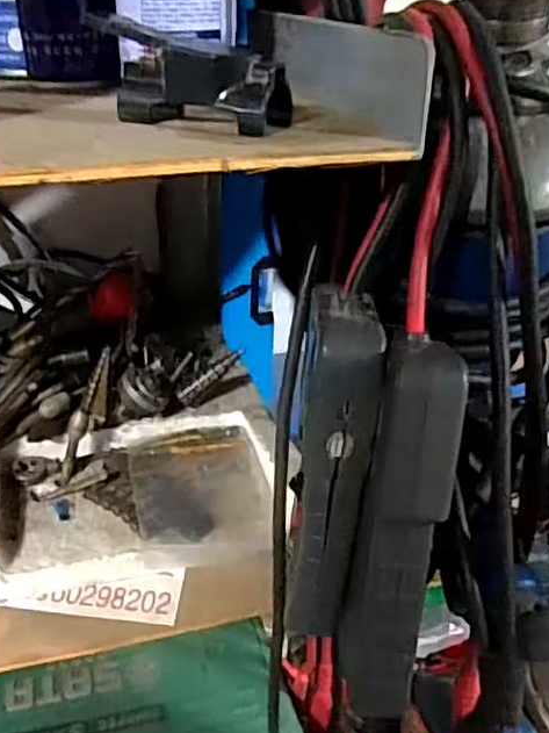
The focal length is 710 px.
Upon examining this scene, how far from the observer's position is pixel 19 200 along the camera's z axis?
0.475 m

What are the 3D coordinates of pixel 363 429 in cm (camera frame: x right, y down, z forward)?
(3.2, 2.3, 25.9)

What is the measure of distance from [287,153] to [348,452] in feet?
0.352

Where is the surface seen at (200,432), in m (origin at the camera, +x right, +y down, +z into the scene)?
(-0.043, 0.038, 0.408)

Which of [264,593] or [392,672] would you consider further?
[264,593]

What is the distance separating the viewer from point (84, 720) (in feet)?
1.546

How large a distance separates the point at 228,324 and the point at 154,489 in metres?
0.182

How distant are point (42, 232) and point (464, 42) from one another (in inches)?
12.85

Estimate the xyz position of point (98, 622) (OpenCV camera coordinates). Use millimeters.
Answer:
(-85, 122, 333)

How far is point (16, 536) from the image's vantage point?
34.7 cm

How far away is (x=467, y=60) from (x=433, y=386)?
0.367 ft

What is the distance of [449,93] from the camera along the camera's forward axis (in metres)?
0.251

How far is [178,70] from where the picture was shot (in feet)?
0.812

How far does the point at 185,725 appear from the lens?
0.470 meters

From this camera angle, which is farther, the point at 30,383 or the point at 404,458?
the point at 30,383

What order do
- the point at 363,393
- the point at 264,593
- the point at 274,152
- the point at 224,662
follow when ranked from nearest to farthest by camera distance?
the point at 274,152
the point at 363,393
the point at 264,593
the point at 224,662

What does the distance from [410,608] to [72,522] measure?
18.3 cm

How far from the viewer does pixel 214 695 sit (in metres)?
0.489

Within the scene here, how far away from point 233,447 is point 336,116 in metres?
0.197

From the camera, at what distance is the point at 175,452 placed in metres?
0.393

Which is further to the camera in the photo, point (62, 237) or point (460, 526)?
point (62, 237)

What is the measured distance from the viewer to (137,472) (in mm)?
378

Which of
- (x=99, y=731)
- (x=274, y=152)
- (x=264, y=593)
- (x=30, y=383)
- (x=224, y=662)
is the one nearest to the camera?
(x=274, y=152)
